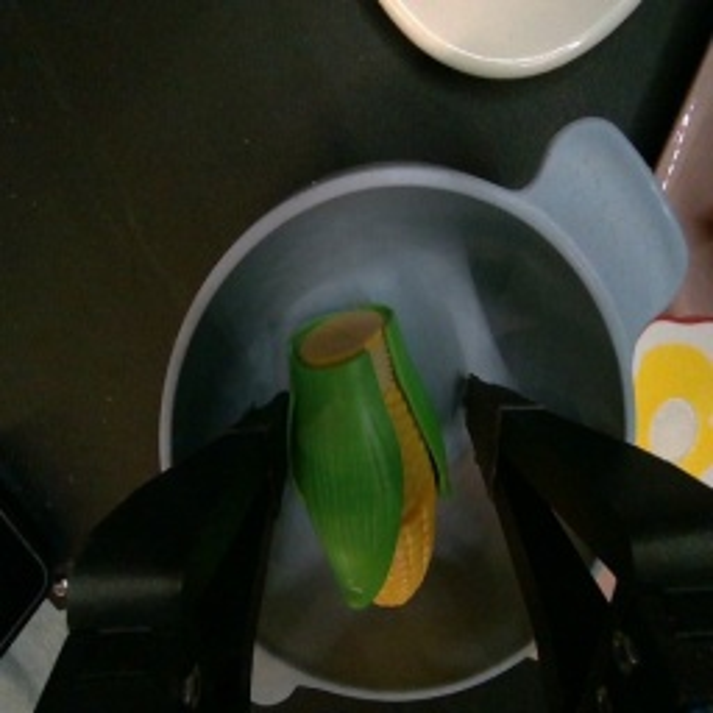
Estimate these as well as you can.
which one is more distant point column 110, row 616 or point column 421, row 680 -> point column 421, row 680
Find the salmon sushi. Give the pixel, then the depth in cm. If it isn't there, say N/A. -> N/A
